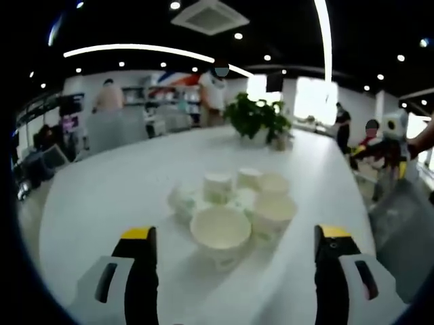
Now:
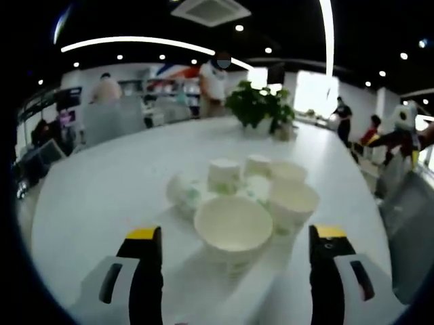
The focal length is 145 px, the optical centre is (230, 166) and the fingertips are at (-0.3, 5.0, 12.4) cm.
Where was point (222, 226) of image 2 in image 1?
[212, 230]
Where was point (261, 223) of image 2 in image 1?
[242, 229]
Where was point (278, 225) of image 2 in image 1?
[261, 231]
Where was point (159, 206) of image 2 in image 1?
[160, 212]
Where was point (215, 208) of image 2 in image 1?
[207, 216]
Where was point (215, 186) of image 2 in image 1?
[210, 197]
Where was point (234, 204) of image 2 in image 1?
[223, 214]
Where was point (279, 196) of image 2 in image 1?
[262, 207]
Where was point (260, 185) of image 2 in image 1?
[247, 197]
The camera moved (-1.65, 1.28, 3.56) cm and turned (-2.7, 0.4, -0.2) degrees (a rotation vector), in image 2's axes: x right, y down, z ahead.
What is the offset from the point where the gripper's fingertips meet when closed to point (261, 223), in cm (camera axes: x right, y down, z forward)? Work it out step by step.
Same point in image 1: (242, 229)
Lens distortion: small
With the camera's turn undone = (242, 229) rotated by (2.7, -0.4, 0.2) degrees = (241, 221)
Parallax in x = 241 − 261 = -20 px
Pixels from centre = 241 − 230 = 11 px
Depth = (focal length × move right − pixels from centre × move ahead) ÷ parallax = (145 × (-1.65) − 11 × 3.56) ÷ (-20) = (-239.25 − 39.16) ÷ (-20) = -278.41 ÷ (-20) = 13.9 cm
Right of the camera ≈ 3.2 cm
Down from the camera ≈ 5.8 cm
From the fingertips = (right, down, depth) − fingertips = (3.2, 5.8, 13.9) − (-0.3, 5.0, 12.4) = (3.5, 0.8, 1.5) cm
Between the fingers? maybe
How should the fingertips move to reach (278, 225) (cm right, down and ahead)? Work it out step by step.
Same point in image 1: (261, 231)
Lens distortion: too large to triangulate
Depth ≈ 16.6 cm
Right of the camera ≈ 6.1 cm
Down from the camera ≈ 7.5 cm
From the fingertips = (right, down, depth) − fingertips = (6.1, 7.5, 16.6) − (-0.3, 5.0, 12.4) = (6.4, 2.5, 4.2) cm
Between the fingers? no
